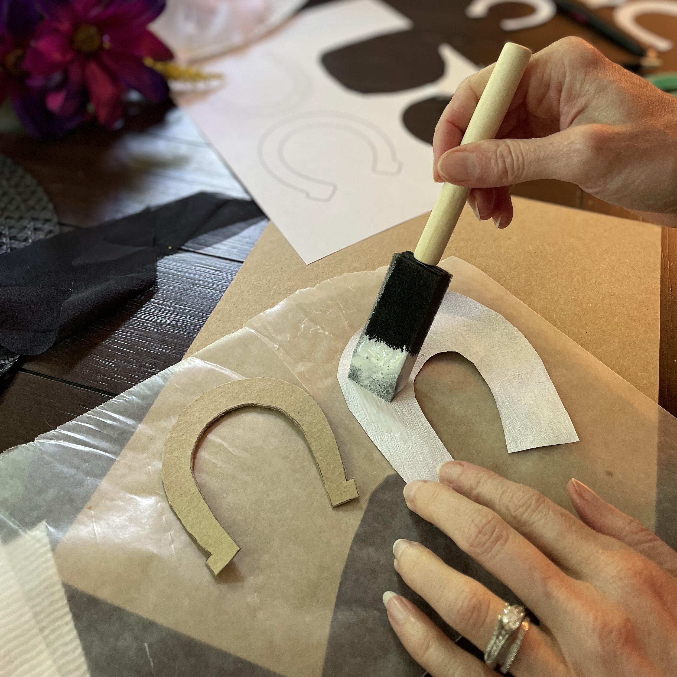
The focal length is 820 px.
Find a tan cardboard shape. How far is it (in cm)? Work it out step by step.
Position in the image: (213, 412)
Opposite edges: (168, 501), (319, 407)
Size in the image = sqrt((319 - 168)**2 + (501 - 407)**2) = 178 px
Actual size ~ 6.7 cm
Distance = focal length * actual size / size in the image = 820 * 6.7 / 178 = 30.9 cm
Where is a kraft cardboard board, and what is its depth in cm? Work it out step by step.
Position in the image: (518, 257)
Opposite edges: (240, 271), (657, 284)
Size in the image = sqrt((657 - 240)**2 + (284 - 271)**2) = 417 px
Actual size ~ 19.3 cm
Distance = focal length * actual size / size in the image = 820 * 19.3 / 417 = 38.0 cm
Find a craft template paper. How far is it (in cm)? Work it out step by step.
Position in the image: (496, 369)
Opposite edges: (354, 416), (547, 373)
Size in the image = sqrt((547 - 354)**2 + (416 - 373)**2) = 198 px
Actual size ~ 8.0 cm
Distance = focal length * actual size / size in the image = 820 * 8.0 / 198 = 33.1 cm
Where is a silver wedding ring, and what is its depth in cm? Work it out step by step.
Position in the image: (506, 637)
Opposite edges: (495, 667), (518, 604)
Size in the image = sqrt((518 - 495)**2 + (667 - 604)**2) = 67 px
Actual size ~ 2.2 cm
Distance = focal length * actual size / size in the image = 820 * 2.2 / 67 = 26.9 cm
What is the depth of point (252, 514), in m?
0.302
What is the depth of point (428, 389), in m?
0.337
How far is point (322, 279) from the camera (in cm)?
37.2
